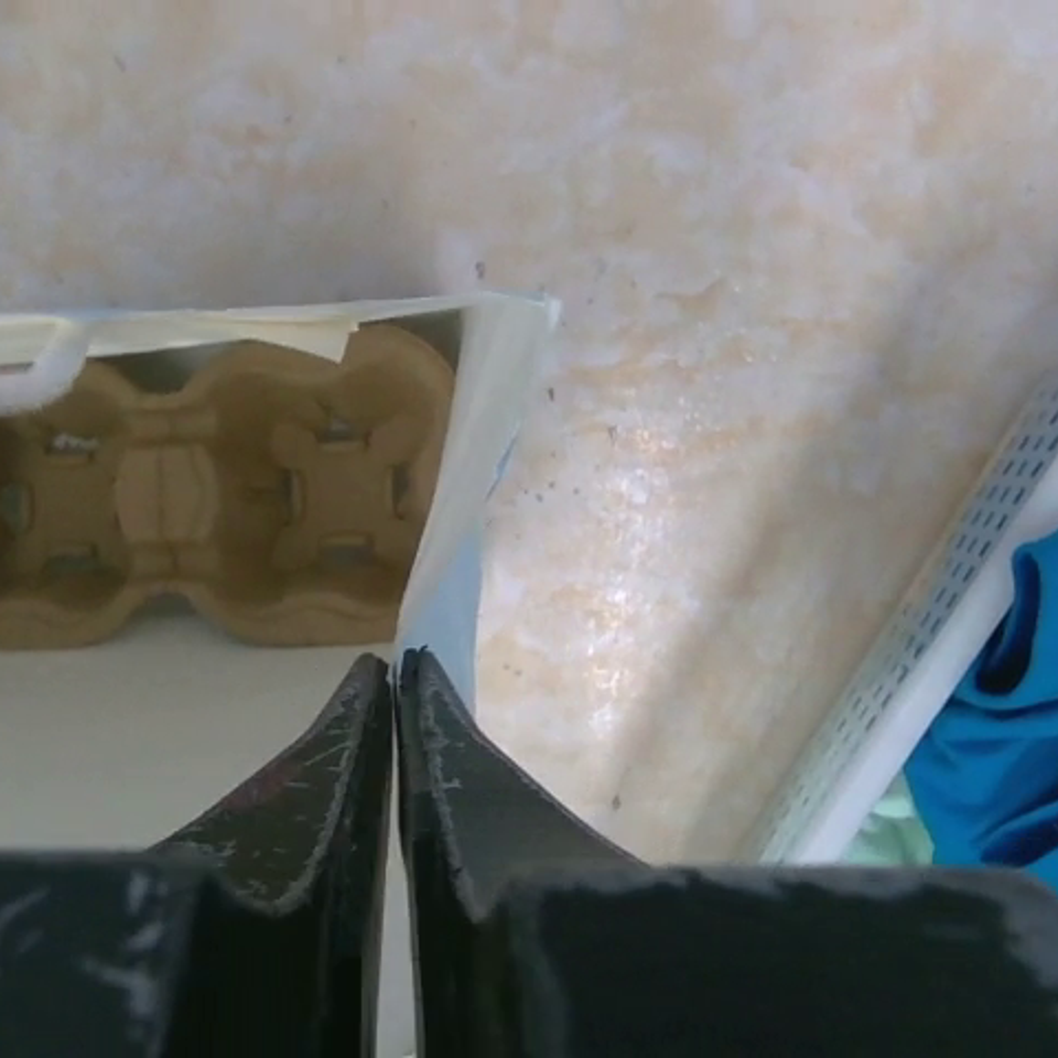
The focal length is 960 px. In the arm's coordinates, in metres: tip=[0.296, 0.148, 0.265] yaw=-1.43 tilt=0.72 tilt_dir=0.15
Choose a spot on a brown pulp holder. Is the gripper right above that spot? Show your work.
Brown pulp holder: at (230, 494)
Going straight down, the gripper lands at: (409, 512)
Offset right in the picture ~ -0.062 m
Offset up in the picture ~ 0.007 m
Picture right, in the arm's axes = (cos(yaw), sin(yaw)) = (cos(-1.43), sin(-1.43)) = (0.140, -0.990)
Picture up, in the arm's axes = (-sin(yaw), cos(yaw)) = (0.990, 0.140)
Move = offset right * picture right + offset up * picture up = -0.062 * (0.140, -0.990) + 0.007 * (0.990, 0.140) = (-0.002, 0.062) m
New position = tip + move = (0.296, 0.148) + (-0.002, 0.062) = (0.294, 0.210) m
Length of the move = sqrt((-0.002)**2 + 0.062**2) = 0.062 m
Lined up (within 0.02 m)? 0.062 >= 0.02, so no
